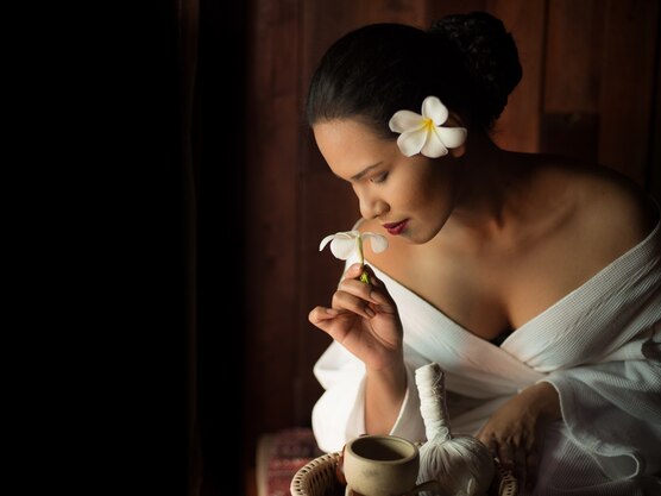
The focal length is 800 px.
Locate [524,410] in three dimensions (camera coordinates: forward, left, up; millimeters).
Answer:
(1300, -315, -264)

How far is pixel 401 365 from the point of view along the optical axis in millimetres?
1297

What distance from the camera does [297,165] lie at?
6.16ft

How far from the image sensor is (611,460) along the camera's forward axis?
4.26ft

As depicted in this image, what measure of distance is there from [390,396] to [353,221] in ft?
2.18

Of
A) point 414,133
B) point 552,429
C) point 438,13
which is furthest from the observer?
point 438,13

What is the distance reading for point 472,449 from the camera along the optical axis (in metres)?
1.02

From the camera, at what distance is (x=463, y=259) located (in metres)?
1.43

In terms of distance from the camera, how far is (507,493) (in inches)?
39.9

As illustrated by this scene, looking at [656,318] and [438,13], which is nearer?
[656,318]

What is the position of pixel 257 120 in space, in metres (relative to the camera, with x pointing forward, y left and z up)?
(1.85, 0.17, 0.29)

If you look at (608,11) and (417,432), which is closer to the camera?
(417,432)

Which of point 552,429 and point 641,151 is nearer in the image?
point 552,429

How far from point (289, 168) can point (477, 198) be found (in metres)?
0.61

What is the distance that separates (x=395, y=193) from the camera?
1200mm

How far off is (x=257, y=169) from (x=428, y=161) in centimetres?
74

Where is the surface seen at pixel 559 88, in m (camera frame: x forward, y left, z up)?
(1.85, -0.53, 0.37)

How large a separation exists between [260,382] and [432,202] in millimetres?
944

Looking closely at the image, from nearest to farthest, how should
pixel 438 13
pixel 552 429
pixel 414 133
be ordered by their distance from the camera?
pixel 414 133, pixel 552 429, pixel 438 13

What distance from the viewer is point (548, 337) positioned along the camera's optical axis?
4.50 feet

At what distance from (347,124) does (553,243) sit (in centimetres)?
46

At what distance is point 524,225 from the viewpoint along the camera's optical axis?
1404 mm

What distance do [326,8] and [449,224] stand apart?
0.65 meters
